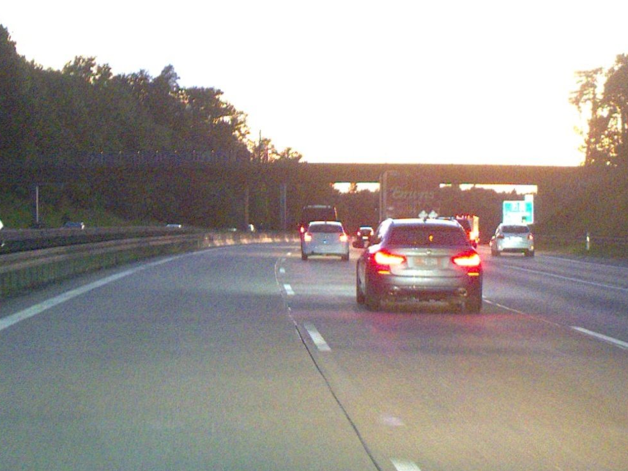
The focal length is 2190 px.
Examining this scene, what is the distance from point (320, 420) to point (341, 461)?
234cm

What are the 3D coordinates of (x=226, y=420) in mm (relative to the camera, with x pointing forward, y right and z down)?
(15602, -626, 1313)

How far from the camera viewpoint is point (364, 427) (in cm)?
1538

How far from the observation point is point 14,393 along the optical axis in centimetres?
1779

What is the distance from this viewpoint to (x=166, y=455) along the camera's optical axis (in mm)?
13451

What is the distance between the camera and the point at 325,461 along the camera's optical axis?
13439 mm

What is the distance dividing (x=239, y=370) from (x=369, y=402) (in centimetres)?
350

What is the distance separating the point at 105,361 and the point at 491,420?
253 inches

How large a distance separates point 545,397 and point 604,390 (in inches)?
44.5

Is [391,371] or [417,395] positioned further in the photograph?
[391,371]

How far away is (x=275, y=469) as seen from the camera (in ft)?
42.2

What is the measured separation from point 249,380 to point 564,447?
5.35m

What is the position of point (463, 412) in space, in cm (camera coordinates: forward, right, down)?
(1671, 114, 133)

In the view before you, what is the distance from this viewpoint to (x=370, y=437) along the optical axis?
1462cm

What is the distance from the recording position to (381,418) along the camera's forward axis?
52.4ft

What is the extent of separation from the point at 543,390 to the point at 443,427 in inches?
150

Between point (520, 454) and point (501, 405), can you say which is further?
point (501, 405)

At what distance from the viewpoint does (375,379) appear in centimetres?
1975

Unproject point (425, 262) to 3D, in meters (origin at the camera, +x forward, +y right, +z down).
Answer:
(33.17, 1.68, 0.42)

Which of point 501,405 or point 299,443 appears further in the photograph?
point 501,405

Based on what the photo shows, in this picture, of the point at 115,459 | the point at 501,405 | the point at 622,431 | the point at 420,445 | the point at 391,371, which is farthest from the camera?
the point at 391,371

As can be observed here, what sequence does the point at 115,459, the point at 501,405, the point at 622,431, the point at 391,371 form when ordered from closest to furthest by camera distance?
the point at 115,459 < the point at 622,431 < the point at 501,405 < the point at 391,371

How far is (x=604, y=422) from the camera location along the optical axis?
16.1m
